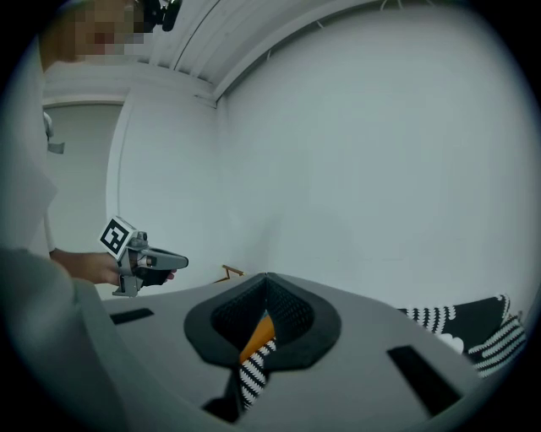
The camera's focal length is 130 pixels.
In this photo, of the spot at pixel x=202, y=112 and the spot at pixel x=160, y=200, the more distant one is the spot at pixel x=202, y=112.
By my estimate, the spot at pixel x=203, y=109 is 128.2 centimeters from the camera.
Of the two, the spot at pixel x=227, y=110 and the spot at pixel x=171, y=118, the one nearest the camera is the spot at pixel x=171, y=118.
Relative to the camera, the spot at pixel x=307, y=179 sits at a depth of 76.1 centimeters.
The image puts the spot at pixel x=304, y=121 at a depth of 74.4 centimeters.
